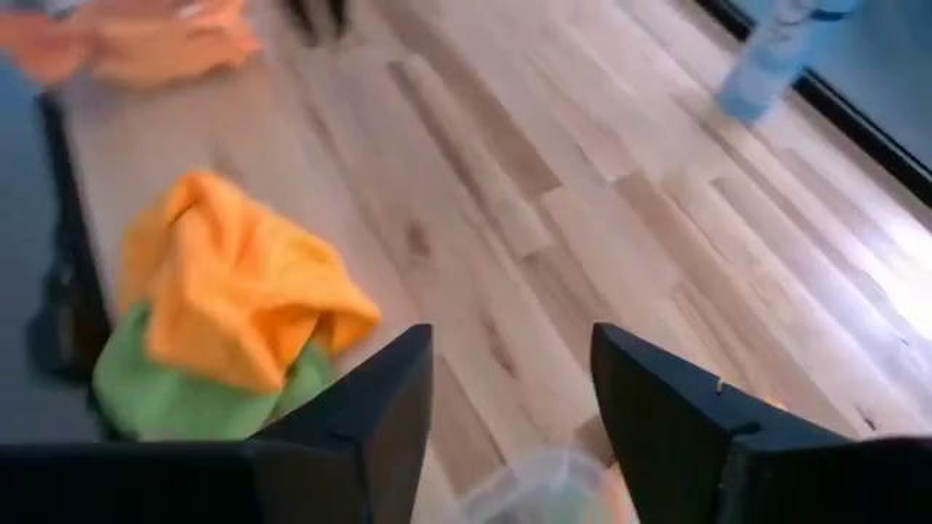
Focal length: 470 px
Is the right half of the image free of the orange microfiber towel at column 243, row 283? yes
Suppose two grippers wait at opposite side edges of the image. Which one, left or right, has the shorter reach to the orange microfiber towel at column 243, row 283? left
